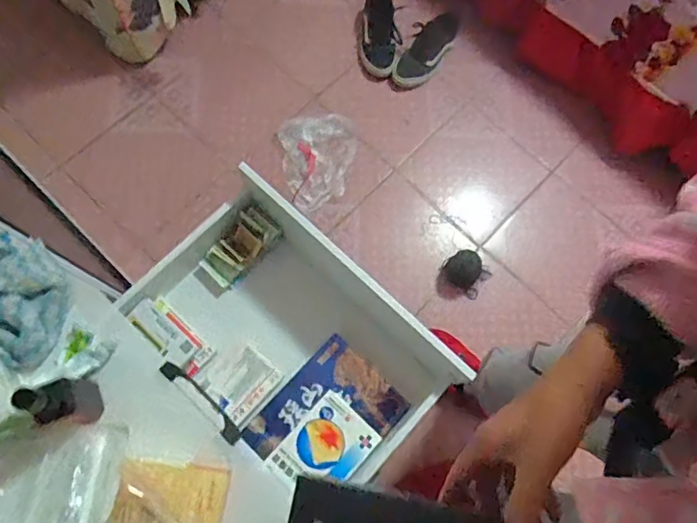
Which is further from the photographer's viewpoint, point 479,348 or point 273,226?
point 479,348

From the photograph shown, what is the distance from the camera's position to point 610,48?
52.54 inches

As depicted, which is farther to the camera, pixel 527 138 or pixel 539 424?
pixel 527 138

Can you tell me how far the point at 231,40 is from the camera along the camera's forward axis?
5.047 feet

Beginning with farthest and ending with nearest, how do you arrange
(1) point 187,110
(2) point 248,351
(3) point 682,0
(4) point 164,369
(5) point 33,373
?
1. (1) point 187,110
2. (3) point 682,0
3. (2) point 248,351
4. (4) point 164,369
5. (5) point 33,373

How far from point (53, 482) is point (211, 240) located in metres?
0.515

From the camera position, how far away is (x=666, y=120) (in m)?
1.341

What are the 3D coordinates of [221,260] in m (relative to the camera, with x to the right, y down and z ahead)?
(-0.214, -0.002, 0.906)

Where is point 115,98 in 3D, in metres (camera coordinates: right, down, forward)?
(-0.640, -0.447, 1.486)

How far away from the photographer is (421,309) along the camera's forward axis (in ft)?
4.362

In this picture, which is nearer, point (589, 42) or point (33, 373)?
point (33, 373)

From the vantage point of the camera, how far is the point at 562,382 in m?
0.361

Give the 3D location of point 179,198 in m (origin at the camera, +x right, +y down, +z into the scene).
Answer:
(-0.431, -0.161, 1.380)

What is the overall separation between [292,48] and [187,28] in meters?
0.294

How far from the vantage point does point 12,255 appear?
1.666 ft

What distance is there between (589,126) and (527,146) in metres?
0.169

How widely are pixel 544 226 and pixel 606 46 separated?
46.3 centimetres

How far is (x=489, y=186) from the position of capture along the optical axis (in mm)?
1469

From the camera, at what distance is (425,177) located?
148.4 cm

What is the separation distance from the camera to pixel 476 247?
1.402m

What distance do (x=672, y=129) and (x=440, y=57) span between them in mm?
622

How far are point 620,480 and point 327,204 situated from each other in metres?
1.060

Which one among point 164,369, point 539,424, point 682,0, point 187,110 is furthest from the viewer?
point 187,110
